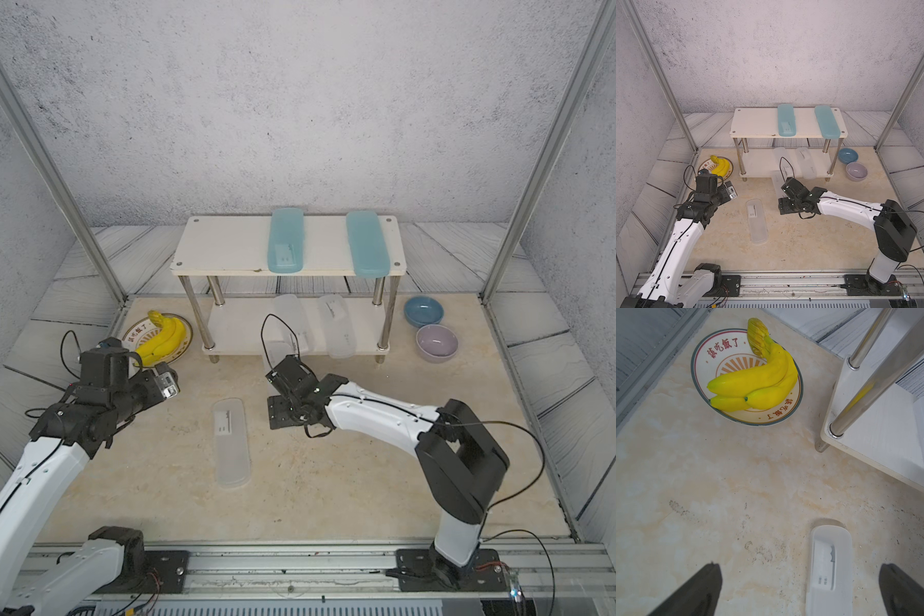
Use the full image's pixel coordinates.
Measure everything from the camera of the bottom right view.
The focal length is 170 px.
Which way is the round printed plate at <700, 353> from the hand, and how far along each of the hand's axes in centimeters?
left 16.5 cm, up 12.4 cm, forward 29.3 cm
